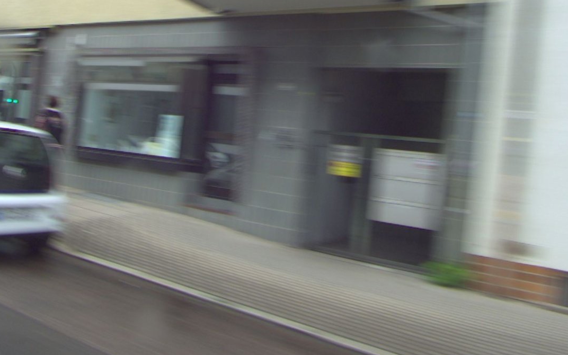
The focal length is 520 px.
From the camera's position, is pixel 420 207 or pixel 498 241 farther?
pixel 420 207

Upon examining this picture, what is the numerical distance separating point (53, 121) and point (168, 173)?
2.46m

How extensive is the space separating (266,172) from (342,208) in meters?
2.19

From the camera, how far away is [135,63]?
965 cm

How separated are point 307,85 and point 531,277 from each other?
3.94 m

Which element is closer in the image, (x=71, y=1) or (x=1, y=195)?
(x=1, y=195)

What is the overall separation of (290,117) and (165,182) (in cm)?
272

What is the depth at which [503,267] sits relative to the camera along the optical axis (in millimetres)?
6565

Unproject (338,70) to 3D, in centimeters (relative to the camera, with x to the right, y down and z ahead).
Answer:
(83, -160, 808)

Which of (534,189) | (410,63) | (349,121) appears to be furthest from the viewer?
(349,121)

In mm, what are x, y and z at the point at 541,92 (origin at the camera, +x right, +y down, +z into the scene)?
(3150, -1012, 6553)

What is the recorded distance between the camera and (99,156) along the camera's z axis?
9958mm

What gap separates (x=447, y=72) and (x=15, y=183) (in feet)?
18.3

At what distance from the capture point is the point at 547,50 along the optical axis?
21.4ft

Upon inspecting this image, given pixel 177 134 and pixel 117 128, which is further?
pixel 117 128

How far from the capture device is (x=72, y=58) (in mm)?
10660

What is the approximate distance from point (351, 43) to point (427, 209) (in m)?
2.58

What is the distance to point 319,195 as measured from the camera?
907 centimetres

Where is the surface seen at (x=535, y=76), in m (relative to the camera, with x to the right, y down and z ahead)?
(3.10, -1.20, 6.60)

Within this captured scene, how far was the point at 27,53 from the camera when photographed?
36.0 ft

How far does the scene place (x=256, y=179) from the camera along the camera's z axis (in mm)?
8480

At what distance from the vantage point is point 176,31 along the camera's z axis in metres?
9.34

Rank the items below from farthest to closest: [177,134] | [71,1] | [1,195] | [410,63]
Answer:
[71,1] > [177,134] > [410,63] > [1,195]
